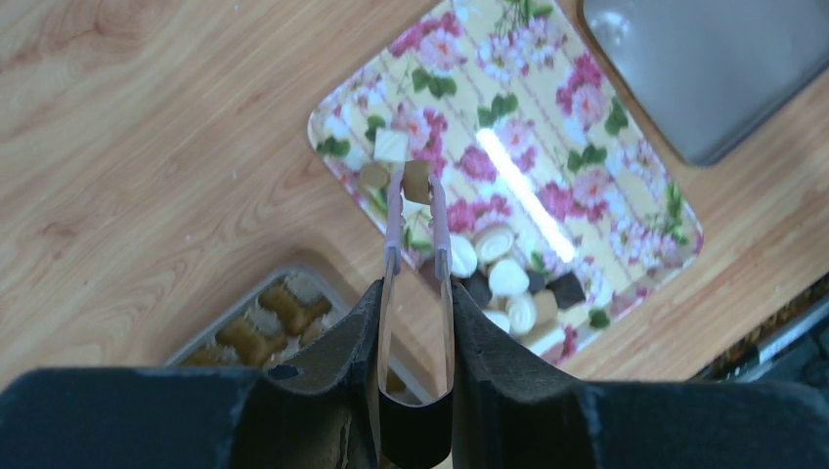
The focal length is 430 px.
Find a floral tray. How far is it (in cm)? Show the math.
Pixel: (488, 82)
Edges: (401, 35), (625, 314)
Size in the image = √((625 - 401)² + (314 - 35)²) = 358 px
Actual size ≈ 29.8 cm
Depth = focal length × actual size / size in the image = 430 × 29.8 / 358 = 35.8 cm
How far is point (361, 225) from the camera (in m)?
0.352
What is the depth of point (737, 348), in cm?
42.2
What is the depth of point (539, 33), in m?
0.334
